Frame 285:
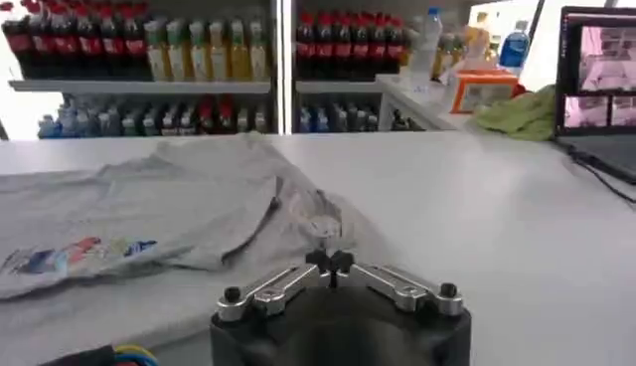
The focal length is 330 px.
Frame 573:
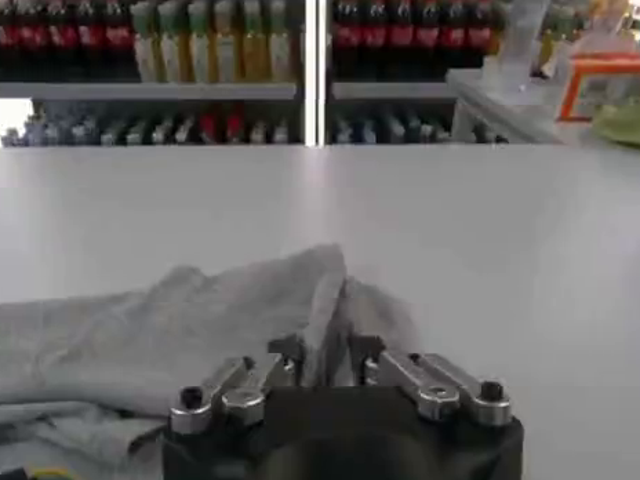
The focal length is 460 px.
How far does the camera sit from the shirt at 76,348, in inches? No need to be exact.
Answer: That's 10 inches.
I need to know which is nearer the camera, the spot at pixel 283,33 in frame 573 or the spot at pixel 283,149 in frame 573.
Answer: The spot at pixel 283,149 in frame 573 is nearer the lens.
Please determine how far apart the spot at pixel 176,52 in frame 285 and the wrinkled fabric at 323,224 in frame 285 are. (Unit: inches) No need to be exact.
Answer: Close to 44 inches.
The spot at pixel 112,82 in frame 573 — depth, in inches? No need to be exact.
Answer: The depth is 49 inches.
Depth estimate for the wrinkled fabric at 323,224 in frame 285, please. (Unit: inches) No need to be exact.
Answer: Close to 14 inches.
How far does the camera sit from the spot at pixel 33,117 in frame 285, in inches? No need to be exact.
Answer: About 54 inches.
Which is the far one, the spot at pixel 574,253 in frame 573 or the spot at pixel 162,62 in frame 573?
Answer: That's the spot at pixel 162,62 in frame 573.
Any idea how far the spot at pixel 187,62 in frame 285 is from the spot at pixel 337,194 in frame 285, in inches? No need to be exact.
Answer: roughly 41 inches
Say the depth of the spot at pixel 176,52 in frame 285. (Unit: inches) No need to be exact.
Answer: It's roughly 46 inches from the lens.
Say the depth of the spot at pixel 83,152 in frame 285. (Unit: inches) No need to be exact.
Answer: Looks like 20 inches.
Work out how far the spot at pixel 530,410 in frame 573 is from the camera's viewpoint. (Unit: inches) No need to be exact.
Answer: I'd say 9 inches.
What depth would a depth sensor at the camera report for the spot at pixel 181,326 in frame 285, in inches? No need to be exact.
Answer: 10 inches, roughly.
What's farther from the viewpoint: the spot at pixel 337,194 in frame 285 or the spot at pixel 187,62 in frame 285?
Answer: The spot at pixel 187,62 in frame 285 is deeper.
